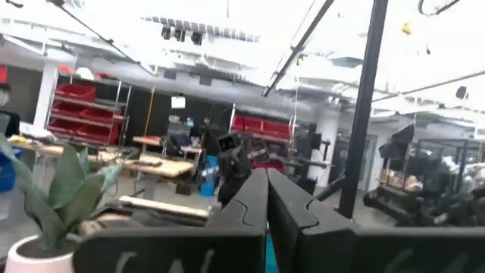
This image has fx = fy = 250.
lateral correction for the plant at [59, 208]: left
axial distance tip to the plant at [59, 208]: 20.0 cm
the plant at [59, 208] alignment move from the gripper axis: left: 28.1 cm and down: 16.1 cm
